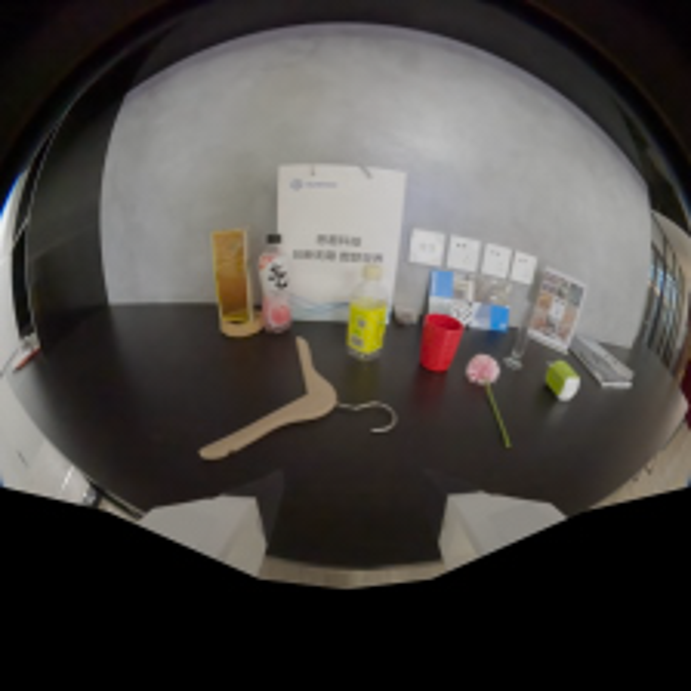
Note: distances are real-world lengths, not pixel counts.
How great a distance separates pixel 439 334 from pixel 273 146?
0.58 m

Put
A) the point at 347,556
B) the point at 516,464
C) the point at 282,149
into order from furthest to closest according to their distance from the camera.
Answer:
the point at 282,149 > the point at 516,464 > the point at 347,556

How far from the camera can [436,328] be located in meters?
0.43

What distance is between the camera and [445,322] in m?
0.48

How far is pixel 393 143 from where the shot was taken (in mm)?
490

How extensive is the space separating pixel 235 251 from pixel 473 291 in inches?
22.85

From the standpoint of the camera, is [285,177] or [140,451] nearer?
[140,451]

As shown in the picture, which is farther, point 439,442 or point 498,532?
point 439,442

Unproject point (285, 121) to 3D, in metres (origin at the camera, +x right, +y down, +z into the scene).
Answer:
(-0.146, -0.547, 0.462)

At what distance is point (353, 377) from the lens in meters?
0.45

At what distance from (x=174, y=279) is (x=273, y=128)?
50.9cm

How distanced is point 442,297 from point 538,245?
13.88 inches

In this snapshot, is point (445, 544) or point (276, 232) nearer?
point (445, 544)

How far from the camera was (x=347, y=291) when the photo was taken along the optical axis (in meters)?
0.59

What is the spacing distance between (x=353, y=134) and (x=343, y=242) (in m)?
0.29

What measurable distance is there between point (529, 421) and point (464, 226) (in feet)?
1.57

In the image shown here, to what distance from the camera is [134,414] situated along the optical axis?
31.3 cm

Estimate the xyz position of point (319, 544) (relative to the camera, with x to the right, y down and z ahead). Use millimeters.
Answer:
(-25, 190, 207)

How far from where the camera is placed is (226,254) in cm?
48.5

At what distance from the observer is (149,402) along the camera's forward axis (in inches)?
13.46

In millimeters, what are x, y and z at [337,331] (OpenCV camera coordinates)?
(-17, -34, 588)

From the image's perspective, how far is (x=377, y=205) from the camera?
18.99 inches

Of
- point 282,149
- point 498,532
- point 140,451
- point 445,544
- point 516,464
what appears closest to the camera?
point 498,532
